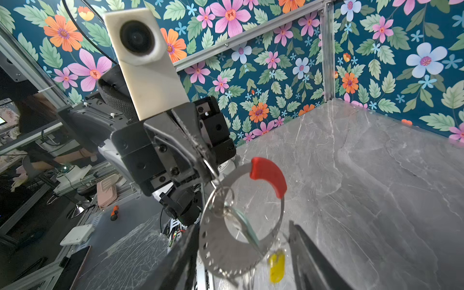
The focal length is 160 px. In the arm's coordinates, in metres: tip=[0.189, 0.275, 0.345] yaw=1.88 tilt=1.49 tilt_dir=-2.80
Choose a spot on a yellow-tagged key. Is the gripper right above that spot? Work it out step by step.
Yellow-tagged key: pixel (276, 261)
Going straight down, the gripper lands: below the image
Gap right in the image ≈ 0.018 m
Gap up in the image ≈ -0.018 m (as if seen from straight overhead; perspective puts the point's pixel above the landing spot)
Image right, in the arm's axes = (cos(yaw), sin(yaw)) = (cos(1.88), sin(1.88)) = (-0.304, 0.953)
Image up, in the arm's axes = (-sin(yaw), cos(yaw)) = (-0.953, -0.304)
Move = gap right * image right + gap up * image up = 0.018 * (-0.304, 0.953) + (-0.018) * (-0.953, -0.304) = (0.012, 0.023) m
New position = tip + move = (0.189, 0.275) + (0.012, 0.023) = (0.201, 0.298) m
Length of the move = sqrt(0.012^2 + 0.023^2) = 0.026 m
Lined up (within 0.02 m)? 0.026 >= 0.02, so no
